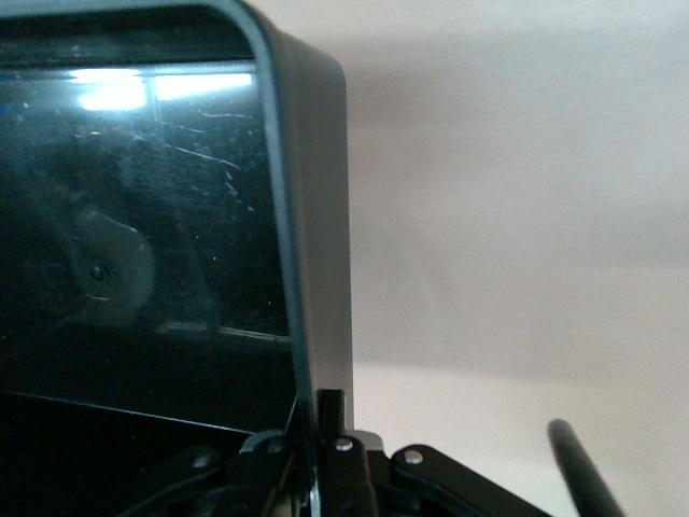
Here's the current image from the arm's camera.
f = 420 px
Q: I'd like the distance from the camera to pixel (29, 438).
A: About 250 mm from the camera.
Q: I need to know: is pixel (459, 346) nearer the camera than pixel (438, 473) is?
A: No.
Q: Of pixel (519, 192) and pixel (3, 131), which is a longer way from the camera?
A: Pixel (519, 192) is further.
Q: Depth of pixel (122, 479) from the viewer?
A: 231 mm or so.
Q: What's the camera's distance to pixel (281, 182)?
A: Roughly 90 mm.
